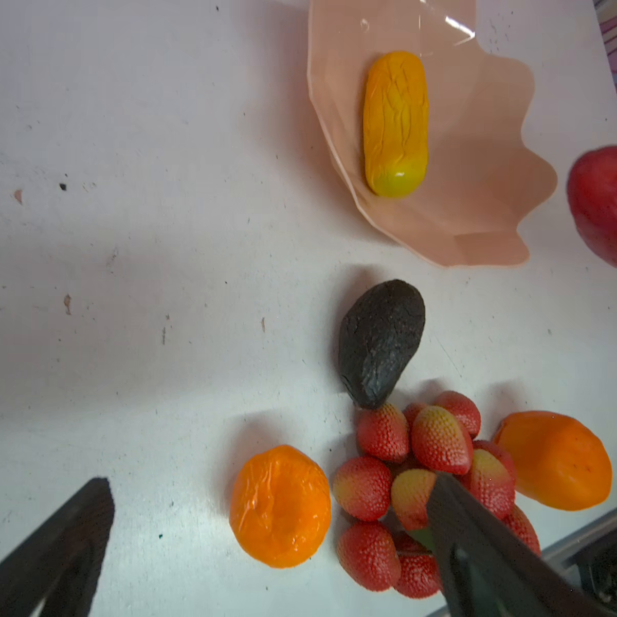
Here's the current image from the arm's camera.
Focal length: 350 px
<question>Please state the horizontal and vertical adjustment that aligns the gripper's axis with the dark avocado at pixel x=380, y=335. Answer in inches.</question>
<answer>right: 3.1 inches, then down: 1.3 inches</answer>
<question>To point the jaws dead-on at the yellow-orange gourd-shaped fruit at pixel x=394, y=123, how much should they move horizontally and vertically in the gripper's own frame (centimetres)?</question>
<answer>right: 10.4 centimetres, then up: 8.4 centimetres</answer>
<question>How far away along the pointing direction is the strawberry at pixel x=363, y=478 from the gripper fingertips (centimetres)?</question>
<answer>8.8 centimetres</answer>
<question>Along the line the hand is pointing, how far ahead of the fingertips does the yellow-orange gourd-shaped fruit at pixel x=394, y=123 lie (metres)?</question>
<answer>0.236 metres</answer>
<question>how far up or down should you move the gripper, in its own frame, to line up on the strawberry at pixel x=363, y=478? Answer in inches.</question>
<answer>down: 4.1 inches</answer>
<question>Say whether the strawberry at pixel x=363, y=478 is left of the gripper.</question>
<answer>no</answer>
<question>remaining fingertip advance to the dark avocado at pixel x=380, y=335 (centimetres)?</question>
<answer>13.3 centimetres</answer>
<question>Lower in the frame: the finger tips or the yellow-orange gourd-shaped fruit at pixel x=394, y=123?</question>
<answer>the finger tips</answer>
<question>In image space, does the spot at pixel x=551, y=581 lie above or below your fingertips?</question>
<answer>below</answer>
